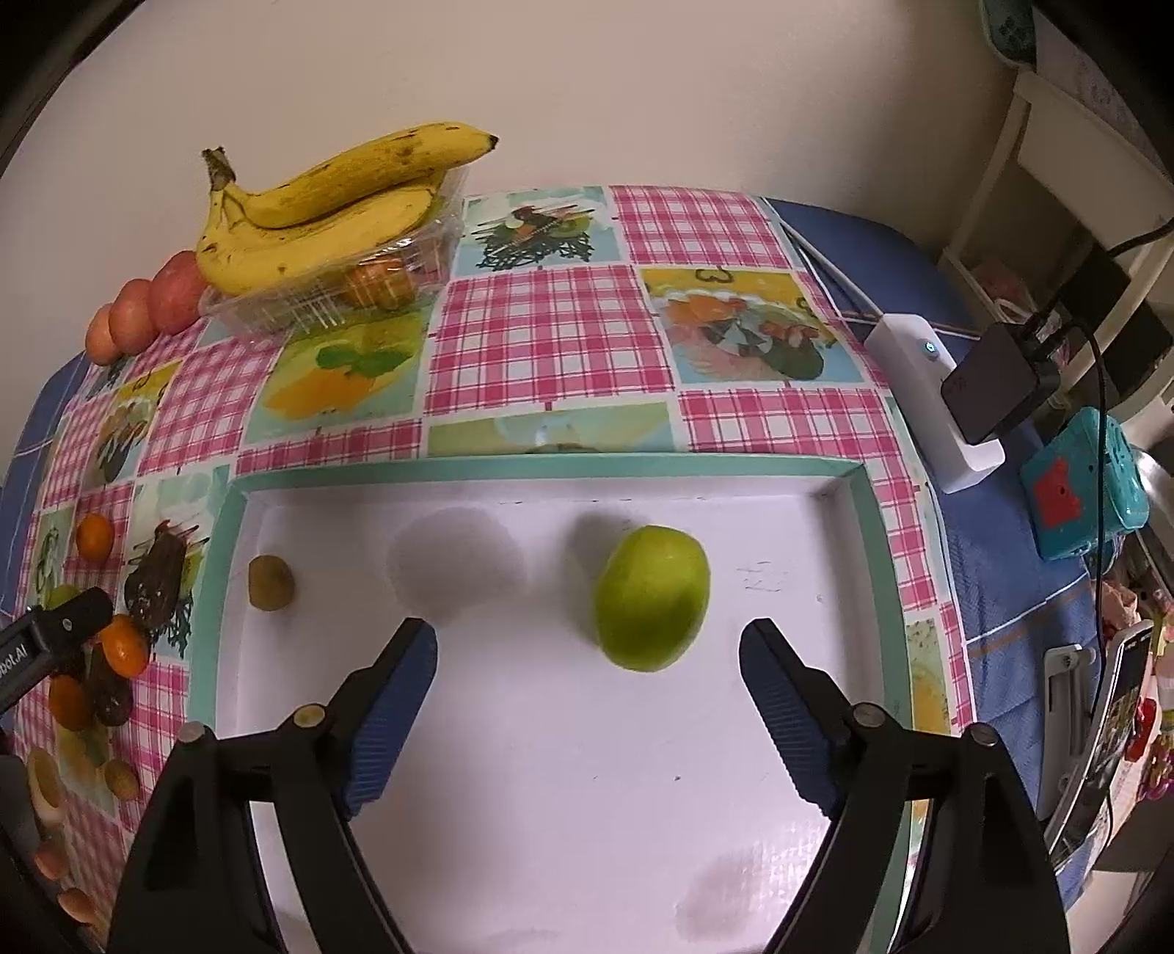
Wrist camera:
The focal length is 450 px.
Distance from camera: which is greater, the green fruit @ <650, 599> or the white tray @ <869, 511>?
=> the white tray
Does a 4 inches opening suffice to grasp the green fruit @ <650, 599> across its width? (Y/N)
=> Y
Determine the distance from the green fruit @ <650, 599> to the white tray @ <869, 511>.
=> 4 inches
